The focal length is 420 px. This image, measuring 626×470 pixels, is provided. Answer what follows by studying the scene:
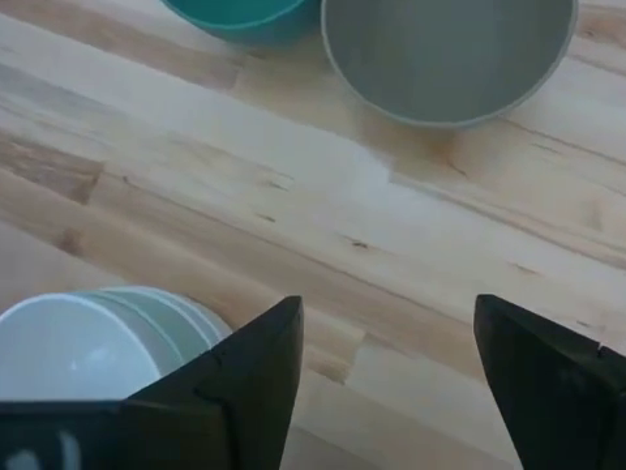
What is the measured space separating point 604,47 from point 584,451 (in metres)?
0.333

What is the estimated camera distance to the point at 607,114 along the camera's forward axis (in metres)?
0.287

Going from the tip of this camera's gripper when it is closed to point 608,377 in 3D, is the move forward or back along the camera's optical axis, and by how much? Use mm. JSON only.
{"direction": "back", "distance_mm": 49}

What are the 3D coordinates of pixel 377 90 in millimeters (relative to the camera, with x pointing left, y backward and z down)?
(-44, -284, -97)

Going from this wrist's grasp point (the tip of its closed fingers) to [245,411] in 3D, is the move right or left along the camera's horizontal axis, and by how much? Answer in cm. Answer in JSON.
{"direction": "left", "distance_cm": 3.0}

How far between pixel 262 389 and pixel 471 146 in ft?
0.929

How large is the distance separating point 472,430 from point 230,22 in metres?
0.359

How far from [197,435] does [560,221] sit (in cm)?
30.8

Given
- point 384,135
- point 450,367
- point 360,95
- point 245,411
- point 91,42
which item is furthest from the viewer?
point 91,42

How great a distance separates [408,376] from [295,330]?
23.9 cm

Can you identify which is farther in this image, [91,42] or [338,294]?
[91,42]

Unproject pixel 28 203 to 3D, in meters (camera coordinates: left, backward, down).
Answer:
(0.252, -0.395, -0.028)

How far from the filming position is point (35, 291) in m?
0.386

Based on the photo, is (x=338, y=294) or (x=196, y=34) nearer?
(x=338, y=294)

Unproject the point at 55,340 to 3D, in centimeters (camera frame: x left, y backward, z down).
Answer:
(15.4, -26.5, 6.3)

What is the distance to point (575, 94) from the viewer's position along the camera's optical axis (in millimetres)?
293

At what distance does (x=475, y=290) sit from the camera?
29.9cm

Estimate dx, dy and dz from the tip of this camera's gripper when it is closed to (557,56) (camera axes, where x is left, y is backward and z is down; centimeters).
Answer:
(-12.1, -12.3, -12.2)

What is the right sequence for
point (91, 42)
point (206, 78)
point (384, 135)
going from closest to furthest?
1. point (384, 135)
2. point (206, 78)
3. point (91, 42)

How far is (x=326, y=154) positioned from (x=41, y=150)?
0.261m

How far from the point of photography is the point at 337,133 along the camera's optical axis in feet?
1.092

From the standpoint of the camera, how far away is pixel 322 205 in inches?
13.04

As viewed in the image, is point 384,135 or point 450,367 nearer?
point 450,367

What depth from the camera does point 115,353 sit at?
0.931 feet

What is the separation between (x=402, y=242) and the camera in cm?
31.5

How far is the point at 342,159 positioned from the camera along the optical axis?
330 millimetres

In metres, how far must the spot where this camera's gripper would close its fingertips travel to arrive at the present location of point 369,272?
0.212
